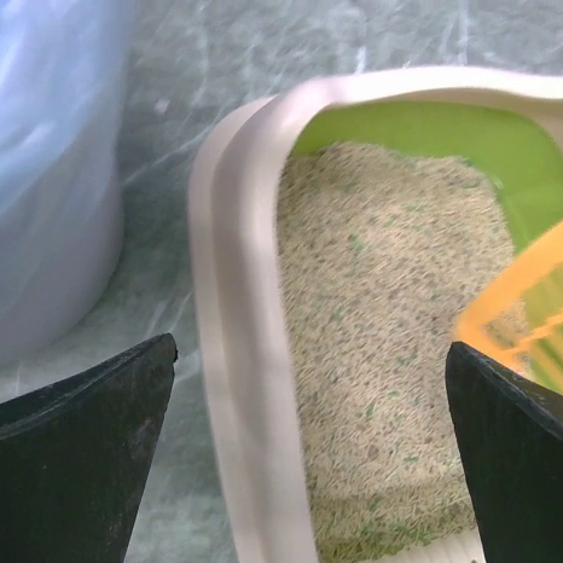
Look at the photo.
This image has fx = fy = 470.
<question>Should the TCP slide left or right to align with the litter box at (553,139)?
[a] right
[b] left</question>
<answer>a</answer>
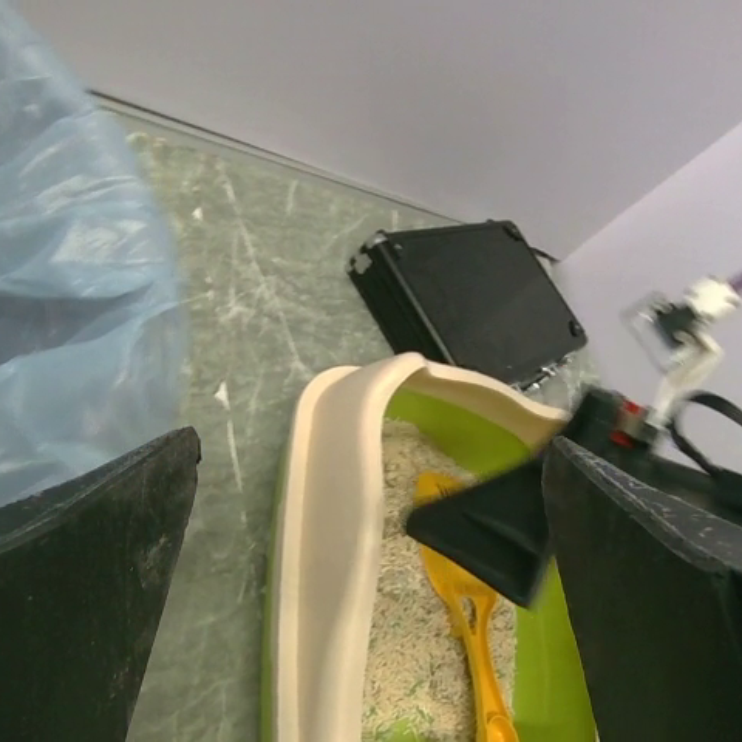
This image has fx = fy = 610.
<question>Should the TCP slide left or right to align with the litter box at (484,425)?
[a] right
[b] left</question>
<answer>a</answer>
